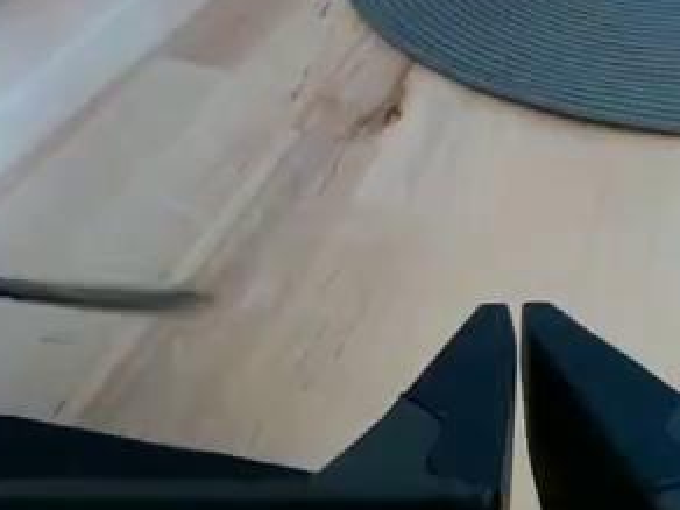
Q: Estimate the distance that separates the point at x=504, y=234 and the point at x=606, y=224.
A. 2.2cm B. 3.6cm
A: B.
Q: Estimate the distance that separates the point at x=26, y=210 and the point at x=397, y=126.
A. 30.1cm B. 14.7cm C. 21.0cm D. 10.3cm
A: B.
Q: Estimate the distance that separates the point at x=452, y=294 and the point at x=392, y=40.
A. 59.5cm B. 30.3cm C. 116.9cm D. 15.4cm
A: D.
